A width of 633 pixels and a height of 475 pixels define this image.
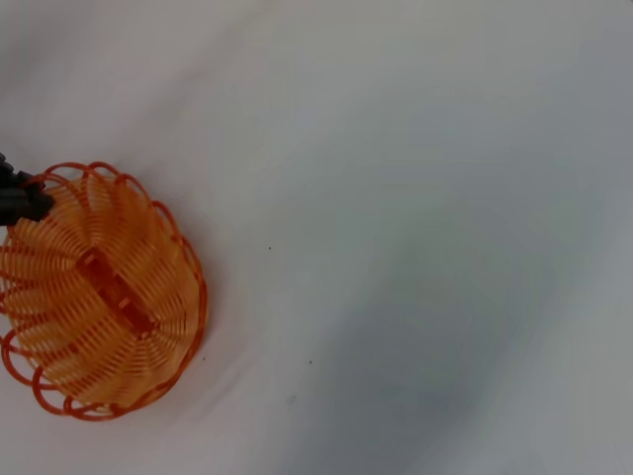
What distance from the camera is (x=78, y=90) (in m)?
0.458

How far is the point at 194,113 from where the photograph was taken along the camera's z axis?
0.449 meters

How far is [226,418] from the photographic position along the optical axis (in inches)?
15.26

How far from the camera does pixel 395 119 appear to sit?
439 millimetres

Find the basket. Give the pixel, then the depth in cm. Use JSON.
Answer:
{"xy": [149, 328], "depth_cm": 39.5}

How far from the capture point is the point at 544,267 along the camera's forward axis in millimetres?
404

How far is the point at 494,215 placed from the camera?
16.35 inches

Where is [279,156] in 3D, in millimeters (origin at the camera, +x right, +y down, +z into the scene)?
(-15, -53, 436)

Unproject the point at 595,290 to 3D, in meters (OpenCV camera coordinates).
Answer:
(0.189, 0.038, 0.398)

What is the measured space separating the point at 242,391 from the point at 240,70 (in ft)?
0.755

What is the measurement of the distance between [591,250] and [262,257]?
21.6 centimetres

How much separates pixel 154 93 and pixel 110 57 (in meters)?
0.046

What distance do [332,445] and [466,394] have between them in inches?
3.49

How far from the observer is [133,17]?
47.2 centimetres

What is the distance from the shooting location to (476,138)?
1.416 feet
